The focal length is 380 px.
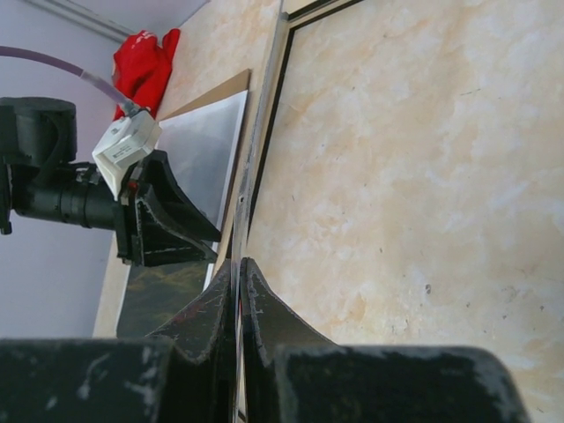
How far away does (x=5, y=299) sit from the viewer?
734mm

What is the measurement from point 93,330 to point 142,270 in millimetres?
273

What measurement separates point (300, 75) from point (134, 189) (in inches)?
8.06

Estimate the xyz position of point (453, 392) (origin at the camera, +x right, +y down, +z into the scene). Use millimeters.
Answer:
(14, 15, 32)

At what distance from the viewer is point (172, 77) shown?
71.2 centimetres

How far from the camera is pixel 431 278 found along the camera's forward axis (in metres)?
0.249

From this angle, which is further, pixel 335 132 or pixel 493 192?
pixel 335 132

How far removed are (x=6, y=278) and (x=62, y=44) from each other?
509mm

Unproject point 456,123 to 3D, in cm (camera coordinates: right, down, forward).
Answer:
(11.3, -5.7, 25.7)

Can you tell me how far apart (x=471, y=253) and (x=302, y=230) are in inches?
5.86

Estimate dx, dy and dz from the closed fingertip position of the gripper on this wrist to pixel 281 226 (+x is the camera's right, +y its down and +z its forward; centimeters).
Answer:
(1.5, -0.7, 22.6)

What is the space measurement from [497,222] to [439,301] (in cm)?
5.8

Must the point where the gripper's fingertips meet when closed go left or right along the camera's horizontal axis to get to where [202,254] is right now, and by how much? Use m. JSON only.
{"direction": "left", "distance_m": 0.069}

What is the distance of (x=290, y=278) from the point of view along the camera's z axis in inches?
13.70

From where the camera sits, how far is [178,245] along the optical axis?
0.387 metres

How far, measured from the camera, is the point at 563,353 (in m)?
0.192

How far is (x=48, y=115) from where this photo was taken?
0.323 m

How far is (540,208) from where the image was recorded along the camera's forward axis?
21.2cm

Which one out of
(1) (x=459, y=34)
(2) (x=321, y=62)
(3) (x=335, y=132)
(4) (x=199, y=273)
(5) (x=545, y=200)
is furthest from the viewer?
(4) (x=199, y=273)

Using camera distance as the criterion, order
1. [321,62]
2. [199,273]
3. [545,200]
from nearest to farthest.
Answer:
1. [545,200]
2. [321,62]
3. [199,273]

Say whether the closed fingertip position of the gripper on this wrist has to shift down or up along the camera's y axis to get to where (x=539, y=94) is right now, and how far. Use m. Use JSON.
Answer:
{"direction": "up", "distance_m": 0.087}

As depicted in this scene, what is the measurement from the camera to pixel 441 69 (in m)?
0.275

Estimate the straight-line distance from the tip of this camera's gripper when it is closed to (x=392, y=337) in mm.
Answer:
157

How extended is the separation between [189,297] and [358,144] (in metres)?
0.291

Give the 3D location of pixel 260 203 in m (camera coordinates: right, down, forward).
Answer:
(-0.024, -0.009, 0.407)

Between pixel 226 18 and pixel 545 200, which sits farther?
pixel 226 18

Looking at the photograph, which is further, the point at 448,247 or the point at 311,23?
the point at 311,23
